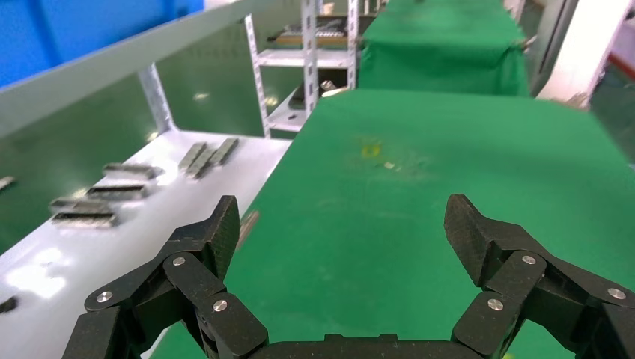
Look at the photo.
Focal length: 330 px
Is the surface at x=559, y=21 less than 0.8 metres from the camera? no
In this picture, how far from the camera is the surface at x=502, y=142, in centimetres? ~64.6 centimetres
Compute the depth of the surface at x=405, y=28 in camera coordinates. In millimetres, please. ~1420 millimetres
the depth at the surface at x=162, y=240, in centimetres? ~64.9 centimetres
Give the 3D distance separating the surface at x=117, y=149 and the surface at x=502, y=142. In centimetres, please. ~276.4 centimetres
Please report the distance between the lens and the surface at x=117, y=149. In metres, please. ~2.577 metres
